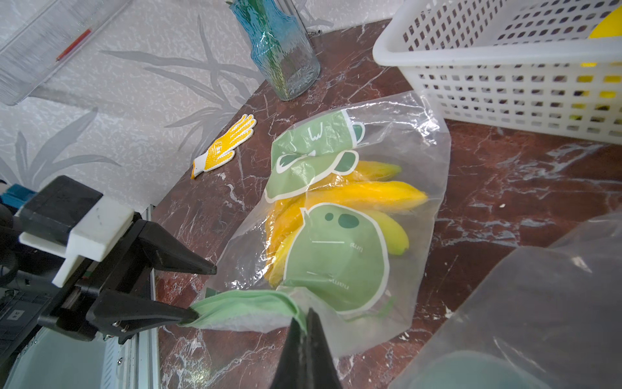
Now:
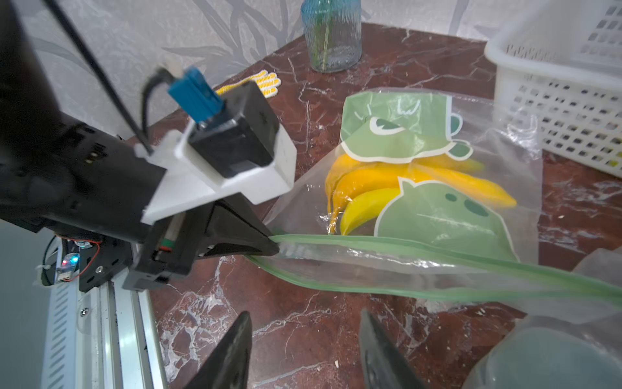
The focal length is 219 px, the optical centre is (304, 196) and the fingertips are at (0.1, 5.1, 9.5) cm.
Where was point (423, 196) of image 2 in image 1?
[311, 222]
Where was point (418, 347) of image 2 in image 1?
[343, 380]
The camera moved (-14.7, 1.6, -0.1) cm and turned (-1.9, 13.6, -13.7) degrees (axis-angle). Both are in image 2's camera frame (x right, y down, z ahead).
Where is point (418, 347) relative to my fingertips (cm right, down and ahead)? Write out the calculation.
Same point in image 1: (343, 380)
Lens distortion: small
Corrected for the turn = (343, 380) rotated by (1.9, -13.6, 13.7) degrees = (248, 367)
Parallax in x = 248 - 418 = -170 px
Pixels from centre = 248 - 304 = -56 px
Depth = (focal length * move right - pixels from centre * move ahead) / parallax = (219 * (-14.7) - (-56) * (-0.1)) / (-170) = (-3219.3 - 5.6) / (-170) = -3224.9 / (-170) = 19.0 cm
Right of the camera ≈ 10.0 cm
Down from the camera ≈ 12.3 cm
Offset = (right, down, depth) - fingertips = (10.0, 12.3, 19.0) - (0.1, 5.1, 9.5) = (9.9, 7.2, 9.5) cm
Between the fingers? no
